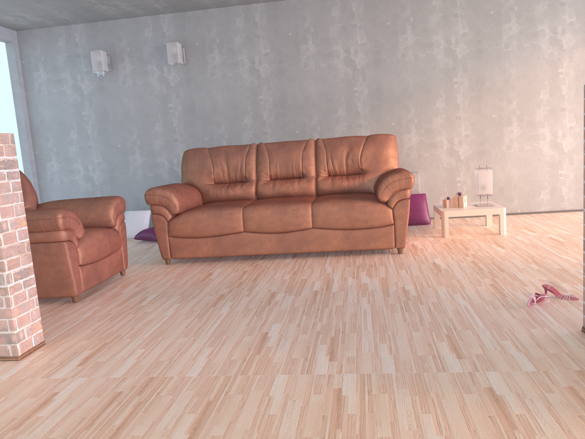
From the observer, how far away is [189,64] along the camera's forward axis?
576 centimetres

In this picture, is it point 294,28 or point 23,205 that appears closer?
point 23,205

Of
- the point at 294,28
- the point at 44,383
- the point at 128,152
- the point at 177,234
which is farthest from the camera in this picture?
the point at 128,152

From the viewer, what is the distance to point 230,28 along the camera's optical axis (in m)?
5.65

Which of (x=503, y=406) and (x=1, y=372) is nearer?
(x=503, y=406)

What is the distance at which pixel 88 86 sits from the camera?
5.94 metres

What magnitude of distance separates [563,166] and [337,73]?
2.59 meters

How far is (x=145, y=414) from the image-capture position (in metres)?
1.81

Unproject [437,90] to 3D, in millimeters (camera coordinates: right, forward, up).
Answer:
(1544, 5466, 1374)

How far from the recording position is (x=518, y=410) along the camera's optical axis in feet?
5.40

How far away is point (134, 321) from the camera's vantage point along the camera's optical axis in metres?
2.86

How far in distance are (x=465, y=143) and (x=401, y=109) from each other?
782mm

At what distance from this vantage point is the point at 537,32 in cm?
526

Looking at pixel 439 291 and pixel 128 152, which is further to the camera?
pixel 128 152

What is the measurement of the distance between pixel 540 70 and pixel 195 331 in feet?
15.1

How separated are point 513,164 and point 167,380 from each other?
4.62 meters

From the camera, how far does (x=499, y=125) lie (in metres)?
5.44

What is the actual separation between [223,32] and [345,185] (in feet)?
7.90

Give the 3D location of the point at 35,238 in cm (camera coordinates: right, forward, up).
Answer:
(-160, 320, -12)

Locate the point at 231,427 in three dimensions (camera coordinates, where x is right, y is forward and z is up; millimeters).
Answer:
(-200, 1679, -680)

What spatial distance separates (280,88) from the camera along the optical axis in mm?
5671

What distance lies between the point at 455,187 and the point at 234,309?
349 cm

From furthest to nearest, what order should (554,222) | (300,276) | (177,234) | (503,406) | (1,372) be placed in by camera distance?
(554,222)
(177,234)
(300,276)
(1,372)
(503,406)
